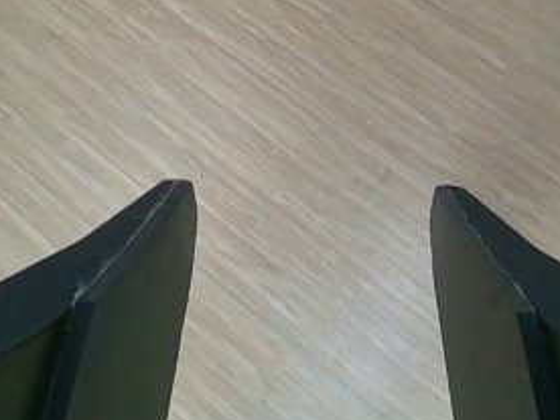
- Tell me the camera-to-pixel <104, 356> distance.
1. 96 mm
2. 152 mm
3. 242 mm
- 1
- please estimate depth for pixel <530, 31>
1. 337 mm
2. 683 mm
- 1
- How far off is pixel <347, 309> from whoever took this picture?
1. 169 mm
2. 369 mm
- 2
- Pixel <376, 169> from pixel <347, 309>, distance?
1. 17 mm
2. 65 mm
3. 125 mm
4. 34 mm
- 2
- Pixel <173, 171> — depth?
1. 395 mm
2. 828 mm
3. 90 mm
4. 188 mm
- 1
